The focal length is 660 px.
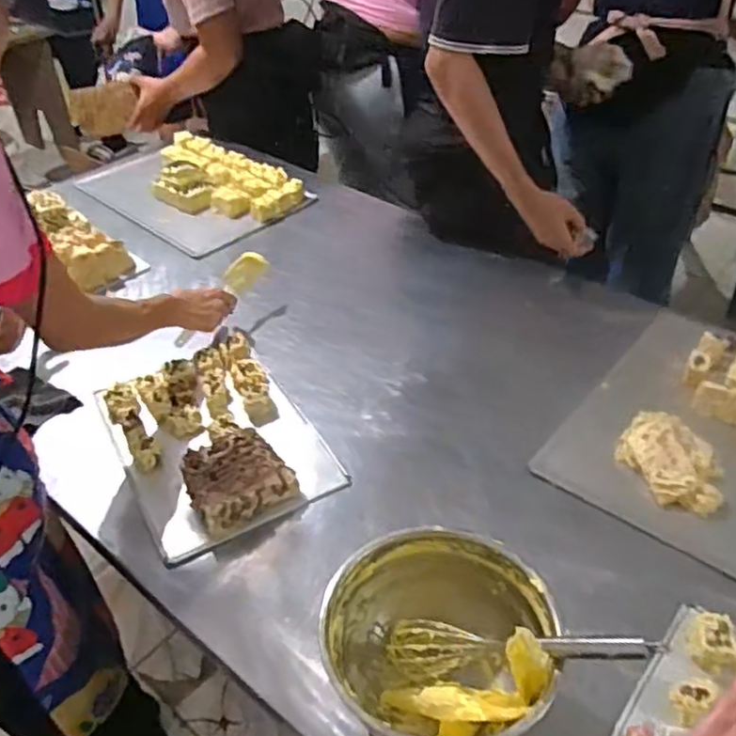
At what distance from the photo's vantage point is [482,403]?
3.205ft

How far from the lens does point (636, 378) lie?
3.323 feet

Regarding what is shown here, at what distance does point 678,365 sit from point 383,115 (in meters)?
1.175

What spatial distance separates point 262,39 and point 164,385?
43.94 inches

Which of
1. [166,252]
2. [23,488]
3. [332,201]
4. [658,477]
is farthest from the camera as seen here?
[332,201]

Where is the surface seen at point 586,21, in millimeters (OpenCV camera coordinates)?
(507, -800, 1611)

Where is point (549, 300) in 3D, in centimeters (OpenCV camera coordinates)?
(32.5, -11.7, 120.4)

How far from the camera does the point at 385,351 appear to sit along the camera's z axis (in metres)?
1.109

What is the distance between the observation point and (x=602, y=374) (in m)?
1.029

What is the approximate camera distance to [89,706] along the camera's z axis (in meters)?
0.835

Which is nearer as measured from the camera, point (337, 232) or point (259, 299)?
point (259, 299)

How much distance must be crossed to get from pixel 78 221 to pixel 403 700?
1105mm

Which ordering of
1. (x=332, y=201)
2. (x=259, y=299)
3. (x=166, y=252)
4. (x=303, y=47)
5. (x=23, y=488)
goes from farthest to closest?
(x=303, y=47) > (x=332, y=201) > (x=166, y=252) > (x=259, y=299) > (x=23, y=488)

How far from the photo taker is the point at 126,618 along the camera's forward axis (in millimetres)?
1490

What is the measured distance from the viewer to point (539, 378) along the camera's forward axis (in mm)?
1023

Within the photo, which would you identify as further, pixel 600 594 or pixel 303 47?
pixel 303 47

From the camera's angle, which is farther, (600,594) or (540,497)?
(540,497)

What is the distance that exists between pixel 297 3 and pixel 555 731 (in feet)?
6.395

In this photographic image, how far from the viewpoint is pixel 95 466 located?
1107 mm

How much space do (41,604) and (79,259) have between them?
2.143 ft

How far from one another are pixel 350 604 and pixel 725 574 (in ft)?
1.396

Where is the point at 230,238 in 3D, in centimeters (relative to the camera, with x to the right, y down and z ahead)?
(-27.6, -25.6, 134.8)

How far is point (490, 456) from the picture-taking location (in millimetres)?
890
